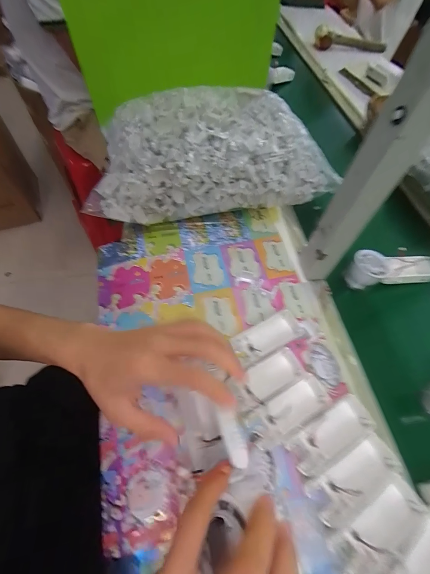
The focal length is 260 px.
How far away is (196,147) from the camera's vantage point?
1.354 ft

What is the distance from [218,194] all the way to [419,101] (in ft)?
0.915

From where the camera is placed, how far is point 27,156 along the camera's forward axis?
1484mm

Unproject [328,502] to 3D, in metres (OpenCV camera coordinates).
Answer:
(0.131, 0.248, 0.305)

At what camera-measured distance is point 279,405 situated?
345 mm

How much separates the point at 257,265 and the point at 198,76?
0.332 meters

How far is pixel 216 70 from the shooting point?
438 millimetres

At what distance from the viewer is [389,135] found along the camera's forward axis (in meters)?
0.259

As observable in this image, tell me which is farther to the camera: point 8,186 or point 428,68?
point 8,186

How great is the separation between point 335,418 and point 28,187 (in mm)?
1736

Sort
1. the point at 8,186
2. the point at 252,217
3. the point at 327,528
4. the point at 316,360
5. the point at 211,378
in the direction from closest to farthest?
the point at 211,378, the point at 327,528, the point at 316,360, the point at 252,217, the point at 8,186

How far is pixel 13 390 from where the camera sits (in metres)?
0.469

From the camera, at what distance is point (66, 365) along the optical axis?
0.243 metres

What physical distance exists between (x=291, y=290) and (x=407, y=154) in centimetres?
23.5

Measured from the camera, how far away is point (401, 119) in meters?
0.248

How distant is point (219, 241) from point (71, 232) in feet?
4.890

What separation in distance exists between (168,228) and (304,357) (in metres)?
0.332

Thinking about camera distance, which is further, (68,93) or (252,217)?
(68,93)

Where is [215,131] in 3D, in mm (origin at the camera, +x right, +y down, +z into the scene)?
(1, -243, 414)

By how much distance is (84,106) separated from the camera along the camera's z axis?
2.926 ft

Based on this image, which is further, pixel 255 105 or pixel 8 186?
pixel 8 186

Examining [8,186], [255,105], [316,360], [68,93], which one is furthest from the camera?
[8,186]

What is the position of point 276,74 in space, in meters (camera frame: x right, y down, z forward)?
(0.194, -0.665, 0.828)
